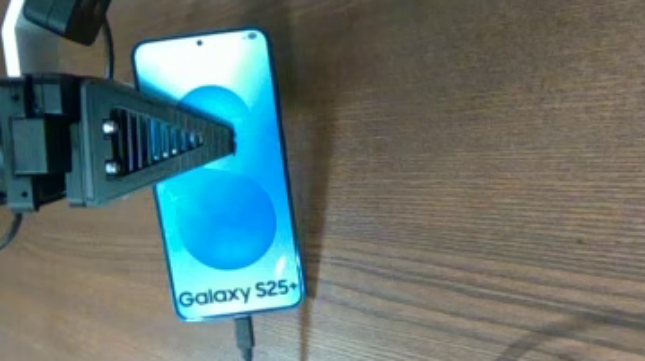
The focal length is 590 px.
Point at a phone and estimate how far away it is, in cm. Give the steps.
Location: (209, 70)
Endpoints: (198, 34), (242, 313)
Apparent size = √((242 - 198)² + (313 - 34)²) = 282 px
Physical size ≈ 15.4 cm
Depth = focal length · physical size / apparent size = 590 · 15.4 / 282 = 32.2 cm
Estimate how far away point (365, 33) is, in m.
0.311
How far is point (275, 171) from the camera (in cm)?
31.9
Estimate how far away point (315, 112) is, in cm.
33.7
